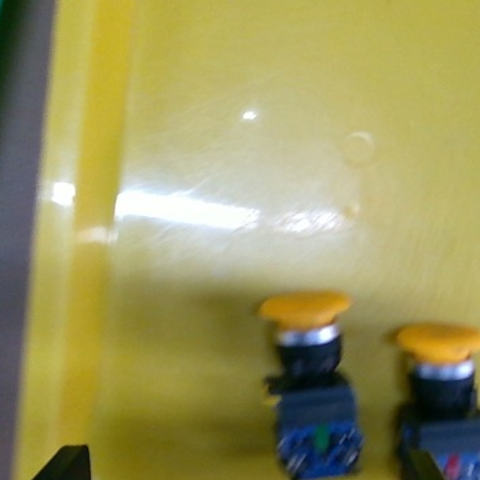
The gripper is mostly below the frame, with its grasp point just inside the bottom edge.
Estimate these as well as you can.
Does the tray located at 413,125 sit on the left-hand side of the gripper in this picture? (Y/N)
N

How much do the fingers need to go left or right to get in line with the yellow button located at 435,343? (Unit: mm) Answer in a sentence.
In the left-right direction, the yellow button located at 435,343 is displaced from the claw by 76 mm to the right.

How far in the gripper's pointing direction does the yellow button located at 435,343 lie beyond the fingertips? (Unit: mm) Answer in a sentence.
The axial distance from the jaws to the yellow button located at 435,343 is 70 mm.

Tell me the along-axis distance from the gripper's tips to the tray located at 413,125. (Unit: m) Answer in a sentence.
Only counting the approach direction, the tray located at 413,125 is forward of the fingertip plane by 0.103 m.

